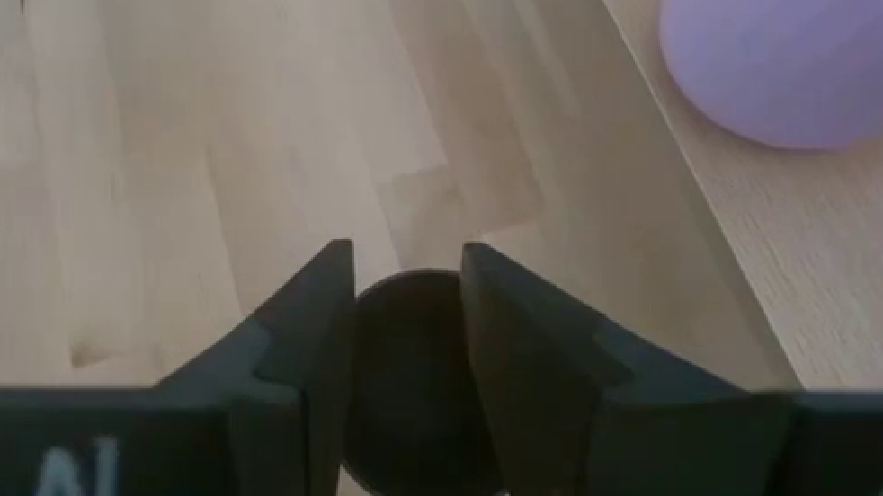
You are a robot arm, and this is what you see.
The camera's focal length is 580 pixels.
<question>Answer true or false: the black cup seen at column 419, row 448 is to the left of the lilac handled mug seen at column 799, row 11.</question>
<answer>true</answer>
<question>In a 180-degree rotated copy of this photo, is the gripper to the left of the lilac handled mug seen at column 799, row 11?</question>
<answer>no</answer>
